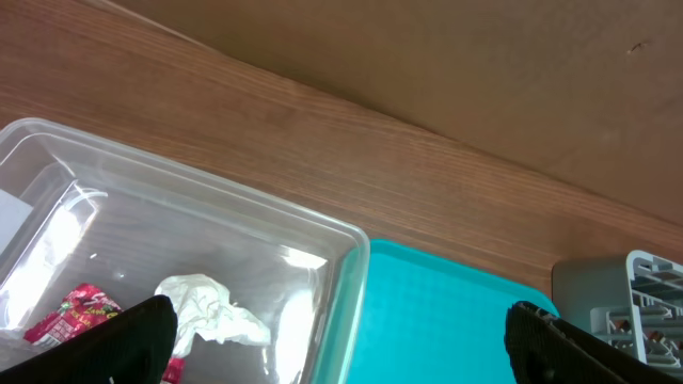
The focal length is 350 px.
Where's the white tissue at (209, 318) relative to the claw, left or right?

Left

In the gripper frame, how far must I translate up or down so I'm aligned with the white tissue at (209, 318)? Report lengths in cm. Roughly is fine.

Down by 17cm

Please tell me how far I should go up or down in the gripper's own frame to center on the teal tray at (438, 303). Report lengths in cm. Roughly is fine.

Down by 24cm

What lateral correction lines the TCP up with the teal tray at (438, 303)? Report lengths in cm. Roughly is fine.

Right by 12cm

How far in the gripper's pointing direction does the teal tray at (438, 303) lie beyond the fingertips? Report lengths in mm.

Approx. 253mm

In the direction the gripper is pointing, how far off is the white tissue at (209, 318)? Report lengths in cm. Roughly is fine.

Approx. 16cm

